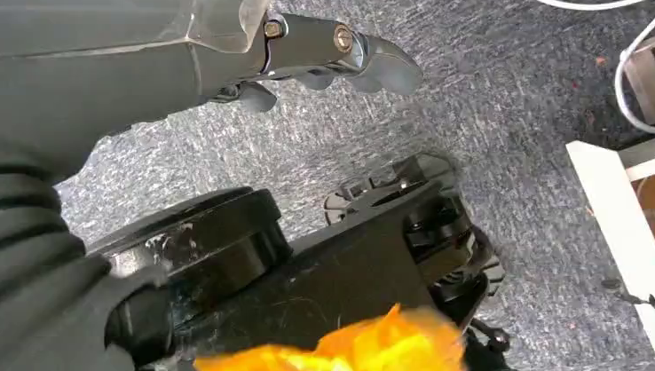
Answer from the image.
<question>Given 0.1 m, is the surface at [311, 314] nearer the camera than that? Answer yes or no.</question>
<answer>No</answer>
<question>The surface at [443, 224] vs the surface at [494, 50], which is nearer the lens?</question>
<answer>The surface at [443, 224], I think.</answer>
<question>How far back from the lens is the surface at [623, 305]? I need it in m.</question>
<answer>0.530 m or so.</answer>
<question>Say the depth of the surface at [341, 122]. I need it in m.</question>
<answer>Roughly 0.620 m from the viewpoint.</answer>
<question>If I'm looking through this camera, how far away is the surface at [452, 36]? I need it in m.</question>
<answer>0.533 m from the camera.</answer>
